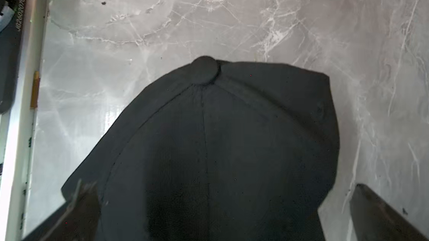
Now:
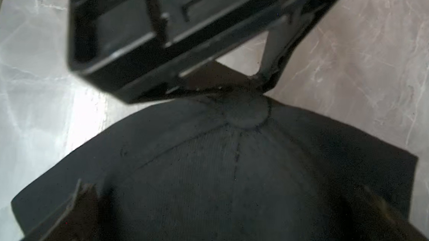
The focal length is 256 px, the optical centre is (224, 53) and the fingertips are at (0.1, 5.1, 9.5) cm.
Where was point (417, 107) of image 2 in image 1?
[395, 82]
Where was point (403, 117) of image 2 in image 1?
[383, 91]
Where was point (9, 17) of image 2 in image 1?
[51, 50]
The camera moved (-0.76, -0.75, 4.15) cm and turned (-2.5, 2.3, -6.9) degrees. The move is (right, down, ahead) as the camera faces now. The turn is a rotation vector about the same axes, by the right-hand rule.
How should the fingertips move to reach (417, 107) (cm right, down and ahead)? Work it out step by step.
Match in image 1: (395, 82)
Lens distortion: small
Without the rotation = (395, 82) rotated by (2.5, -2.3, 6.9) degrees = (376, 89)
Disparity in x = 376 - 417 = -41 px
Pixels from centre = 376 - 224 = 152 px
Depth = (focal length * move right - pixels from centre * move ahead) / disparity = (256 * (-0.76) - 152 * 4.15) / (-41) = (-194.56 - 630.8) / (-41) = -825.36 / (-41) = 20.1 cm
Right of the camera ≈ 15.3 cm
Down from the camera ≈ 4.0 cm
From the fingertips = (right, down, depth) - fingertips = (15.3, 4.0, 20.1) - (0.1, 5.1, 9.5) = (15.2, -1.1, 10.6) cm
Would the fingertips close on that exact spot? no
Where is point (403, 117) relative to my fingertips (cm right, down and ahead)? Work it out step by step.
Match in image 1: (383, 91)
Lens distortion: small
Without the rotation = (383, 91) rotated by (2.5, -2.3, 6.9) degrees = (363, 97)
Disparity in x = 363 - 403 = -40 px
Pixels from centre = 363 - 224 = 139 px
Depth = (focal length * move right - pixels from centre * move ahead) / disparity = (256 * (-0.76) - 139 * 4.15) / (-40) = (-194.56 - 576.85) / (-40) = -771.41 / (-40) = 19.3 cm
Right of the camera ≈ 13.6 cm
Down from the camera ≈ 4.5 cm
From the fingertips = (right, down, depth) - fingertips = (13.6, 4.5, 19.3) - (0.1, 5.1, 9.5) = (13.5, -0.6, 9.8) cm
Would the fingertips close on that exact spot? no
